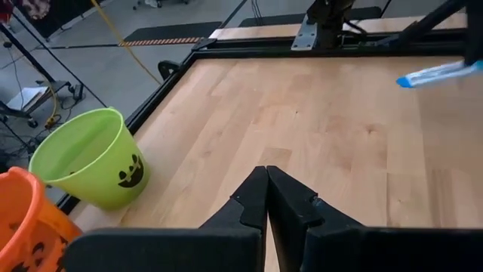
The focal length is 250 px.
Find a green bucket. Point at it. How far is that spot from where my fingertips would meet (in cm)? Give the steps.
Where the fingertips would meet: at (265, 181), depth ≈ 11.0 cm
Green bucket: at (104, 177), depth ≈ 35.2 cm
Forward = object depth - fingertip depth = 35.2 - 11.0 = 24.2 cm
Right of the fingertips ≈ -21.1 cm
Down from the fingertips ≈ 3.7 cm
Straight-line distance = √(forward² + right² + down²) = √(24.2² + (-21.1)² + 3.7²) = 32.3 cm
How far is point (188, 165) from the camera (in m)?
0.441
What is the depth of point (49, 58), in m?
3.650
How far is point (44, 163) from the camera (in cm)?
37.5
